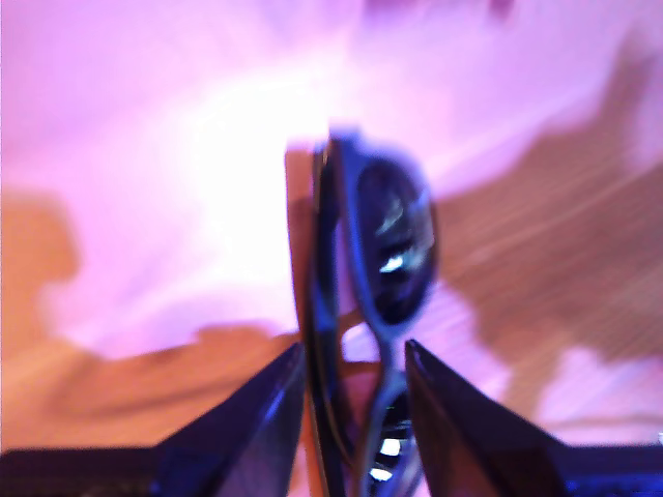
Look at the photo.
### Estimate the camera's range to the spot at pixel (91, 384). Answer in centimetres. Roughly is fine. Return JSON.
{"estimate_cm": 15}

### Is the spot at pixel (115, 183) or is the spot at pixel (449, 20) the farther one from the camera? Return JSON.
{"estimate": "spot at pixel (449, 20)"}

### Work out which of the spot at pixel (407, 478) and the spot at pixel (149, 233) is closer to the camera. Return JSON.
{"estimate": "spot at pixel (149, 233)"}

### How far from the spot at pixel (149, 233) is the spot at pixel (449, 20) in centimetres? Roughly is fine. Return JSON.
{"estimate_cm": 14}

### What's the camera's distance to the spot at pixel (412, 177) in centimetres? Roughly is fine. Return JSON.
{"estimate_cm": 18}

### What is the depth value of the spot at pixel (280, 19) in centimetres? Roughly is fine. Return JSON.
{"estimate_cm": 16}

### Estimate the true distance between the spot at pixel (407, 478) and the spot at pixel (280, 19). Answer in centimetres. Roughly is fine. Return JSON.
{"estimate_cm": 17}

